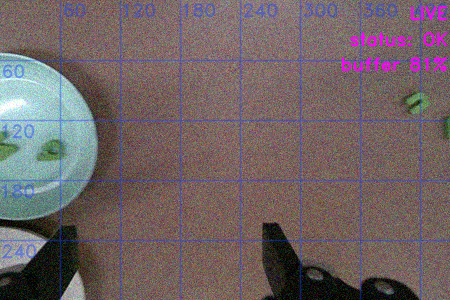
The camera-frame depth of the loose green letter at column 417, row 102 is 398mm.
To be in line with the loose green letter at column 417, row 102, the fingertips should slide 301mm right.
